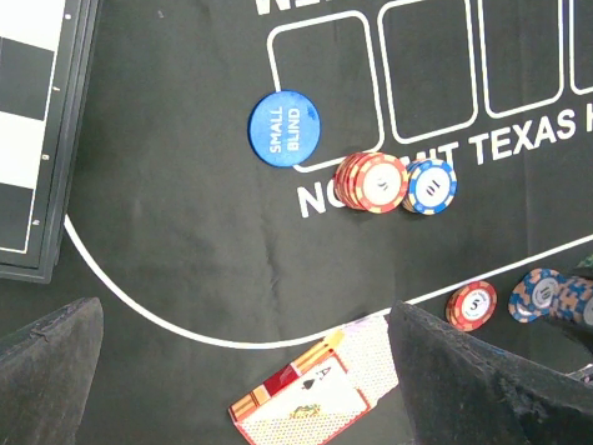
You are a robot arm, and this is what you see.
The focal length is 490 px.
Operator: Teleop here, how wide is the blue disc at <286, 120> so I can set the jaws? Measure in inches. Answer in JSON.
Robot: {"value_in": 1.9}
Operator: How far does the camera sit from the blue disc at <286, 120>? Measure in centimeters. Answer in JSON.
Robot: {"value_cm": 32.1}
